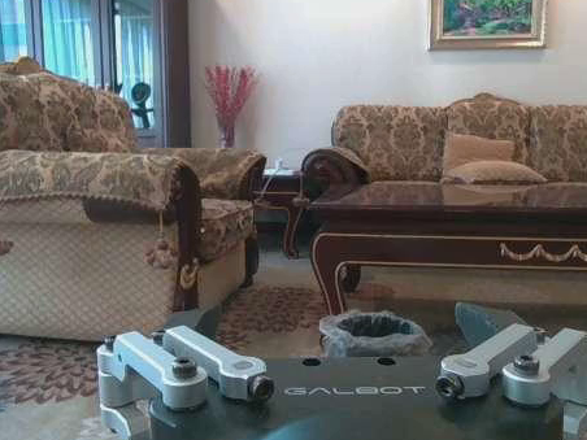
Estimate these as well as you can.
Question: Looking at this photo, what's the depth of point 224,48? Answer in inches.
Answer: 147.5 inches

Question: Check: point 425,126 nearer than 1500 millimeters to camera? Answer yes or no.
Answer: no

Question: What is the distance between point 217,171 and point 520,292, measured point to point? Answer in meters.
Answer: 1.499 meters

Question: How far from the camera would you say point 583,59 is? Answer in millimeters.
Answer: 3318 millimeters

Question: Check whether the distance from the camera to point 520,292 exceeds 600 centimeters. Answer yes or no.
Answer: no

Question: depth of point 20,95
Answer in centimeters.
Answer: 176.6 centimeters

